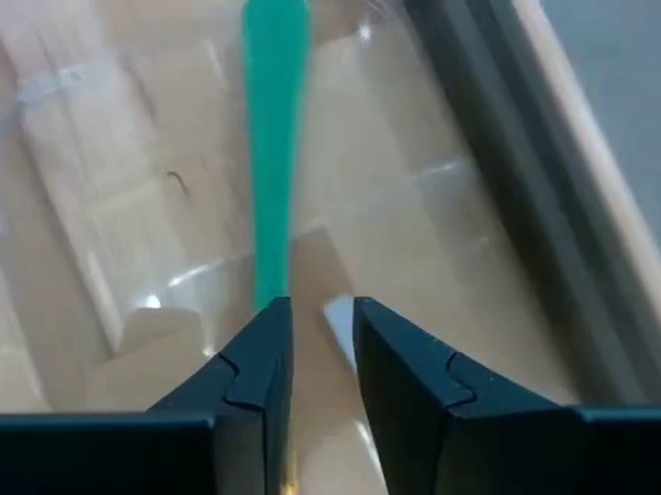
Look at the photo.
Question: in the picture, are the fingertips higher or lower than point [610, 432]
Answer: Higher

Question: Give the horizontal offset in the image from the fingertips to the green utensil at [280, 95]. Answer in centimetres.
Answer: Left 1.3 centimetres

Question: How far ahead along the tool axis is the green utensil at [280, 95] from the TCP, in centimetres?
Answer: 5.3 centimetres

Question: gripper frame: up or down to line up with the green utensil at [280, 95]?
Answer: Up

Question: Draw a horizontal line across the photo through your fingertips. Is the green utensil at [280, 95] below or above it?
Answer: Above

